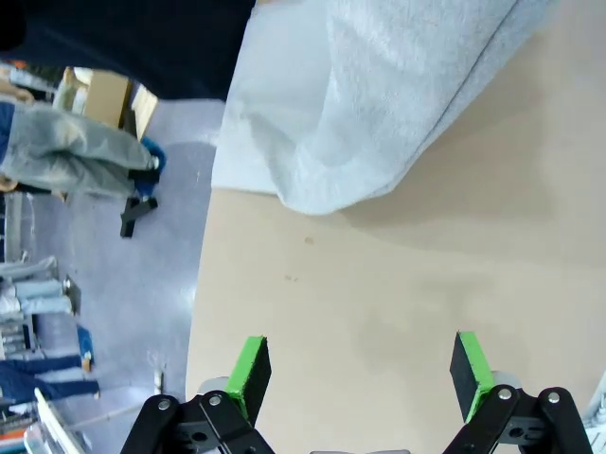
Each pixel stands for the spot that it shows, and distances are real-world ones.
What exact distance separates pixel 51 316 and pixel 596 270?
4.299 meters

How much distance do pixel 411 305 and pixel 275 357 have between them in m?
0.212

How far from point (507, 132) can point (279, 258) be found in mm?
322

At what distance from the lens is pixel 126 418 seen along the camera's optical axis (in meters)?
2.299

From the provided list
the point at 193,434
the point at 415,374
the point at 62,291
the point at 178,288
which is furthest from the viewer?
the point at 62,291

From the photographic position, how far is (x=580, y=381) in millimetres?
261

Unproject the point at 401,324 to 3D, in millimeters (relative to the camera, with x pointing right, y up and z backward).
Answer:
(114, -108, -374)

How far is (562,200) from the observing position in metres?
0.280

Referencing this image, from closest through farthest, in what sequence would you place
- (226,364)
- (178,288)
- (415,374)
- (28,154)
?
(415,374) → (226,364) → (28,154) → (178,288)

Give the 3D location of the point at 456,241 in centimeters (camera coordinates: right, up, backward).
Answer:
(16.6, -1.1, -34.2)

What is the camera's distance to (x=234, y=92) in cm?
49.2

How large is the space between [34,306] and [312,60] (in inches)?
121.85

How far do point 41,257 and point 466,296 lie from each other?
4.287m

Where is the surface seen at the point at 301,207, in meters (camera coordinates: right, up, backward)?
(0.000, 0.029, -0.423)

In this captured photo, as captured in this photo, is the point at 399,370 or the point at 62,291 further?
the point at 62,291

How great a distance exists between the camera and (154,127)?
194.1 centimetres

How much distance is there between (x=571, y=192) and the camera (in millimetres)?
275

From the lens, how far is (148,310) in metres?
2.008

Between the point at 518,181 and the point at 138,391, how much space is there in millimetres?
2645

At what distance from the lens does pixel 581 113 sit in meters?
0.261

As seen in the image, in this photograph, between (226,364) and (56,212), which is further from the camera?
(56,212)

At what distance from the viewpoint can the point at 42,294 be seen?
2401mm

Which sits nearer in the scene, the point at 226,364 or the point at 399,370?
the point at 399,370
